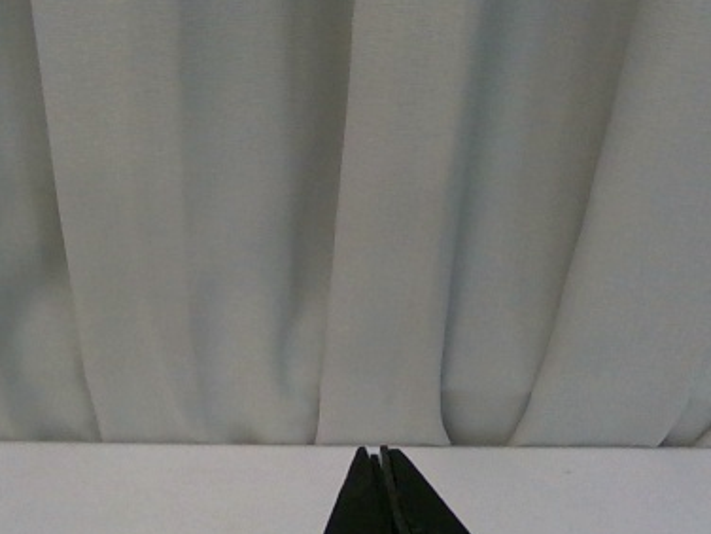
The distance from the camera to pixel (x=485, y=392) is 18.3 inches.
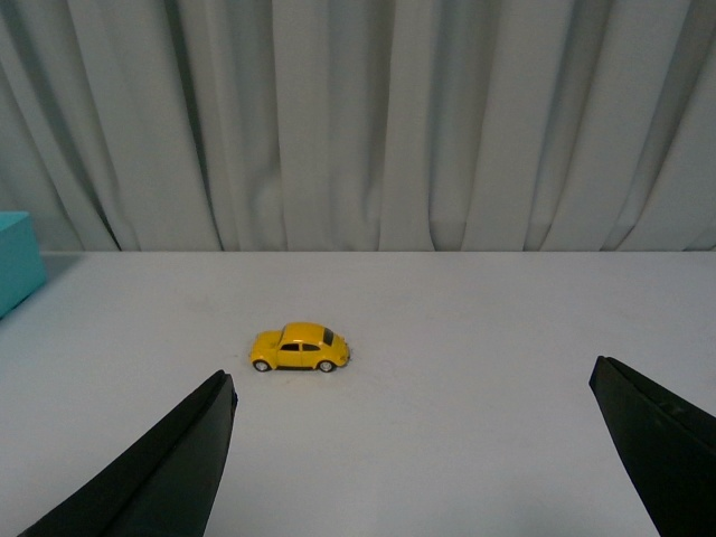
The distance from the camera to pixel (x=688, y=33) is 19.5 inches.
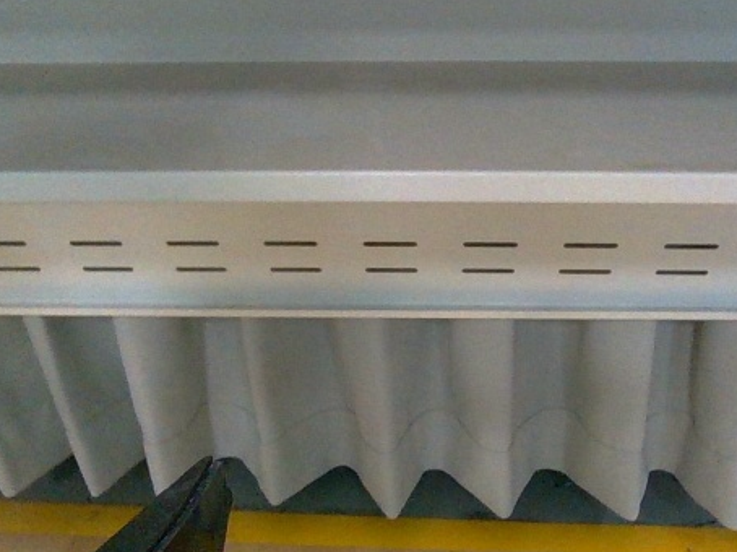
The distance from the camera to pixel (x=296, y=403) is 29.8 inches.
